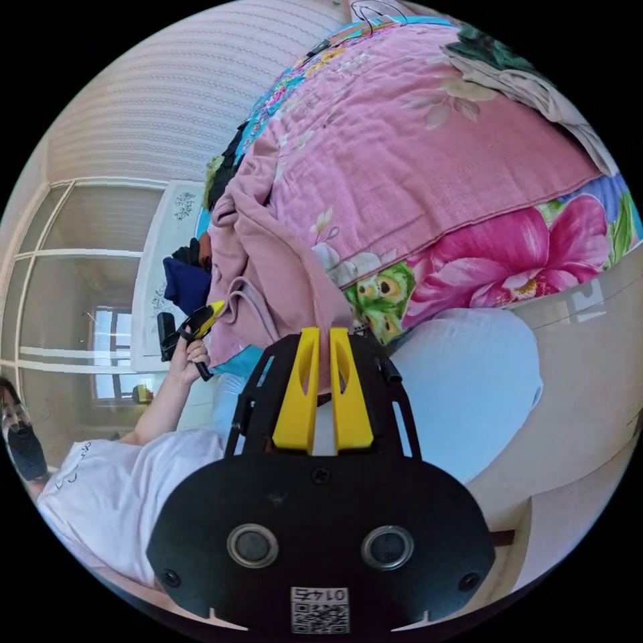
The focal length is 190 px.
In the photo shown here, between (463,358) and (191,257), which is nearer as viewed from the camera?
(463,358)

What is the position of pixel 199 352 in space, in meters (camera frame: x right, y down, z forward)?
(-0.254, 0.050, 0.340)

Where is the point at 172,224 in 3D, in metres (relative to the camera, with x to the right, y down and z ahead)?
(-1.325, -0.911, 1.190)

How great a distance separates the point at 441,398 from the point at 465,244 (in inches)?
4.74

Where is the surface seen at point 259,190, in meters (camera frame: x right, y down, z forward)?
(-0.123, -0.268, 0.297)

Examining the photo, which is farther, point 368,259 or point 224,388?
point 224,388

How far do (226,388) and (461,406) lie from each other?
0.629 m

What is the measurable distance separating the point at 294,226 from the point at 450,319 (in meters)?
0.241

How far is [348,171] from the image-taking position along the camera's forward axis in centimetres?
18.2

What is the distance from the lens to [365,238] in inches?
6.99

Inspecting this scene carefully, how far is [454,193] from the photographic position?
0.344ft

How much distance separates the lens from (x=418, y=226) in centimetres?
13.9

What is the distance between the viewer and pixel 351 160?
175 millimetres

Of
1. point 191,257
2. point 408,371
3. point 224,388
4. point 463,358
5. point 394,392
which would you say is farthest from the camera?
point 191,257

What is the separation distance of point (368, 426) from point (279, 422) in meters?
0.033

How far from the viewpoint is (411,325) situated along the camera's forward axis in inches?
7.34

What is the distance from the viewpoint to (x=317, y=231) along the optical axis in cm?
22.1

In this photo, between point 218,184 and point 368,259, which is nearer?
point 368,259

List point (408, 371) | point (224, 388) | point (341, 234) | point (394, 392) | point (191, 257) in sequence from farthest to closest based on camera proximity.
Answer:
point (191, 257) → point (224, 388) → point (341, 234) → point (408, 371) → point (394, 392)

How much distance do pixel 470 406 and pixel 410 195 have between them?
0.580ft

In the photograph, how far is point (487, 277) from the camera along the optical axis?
11.7 centimetres

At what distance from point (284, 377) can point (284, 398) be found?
11 mm

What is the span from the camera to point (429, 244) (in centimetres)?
13.9
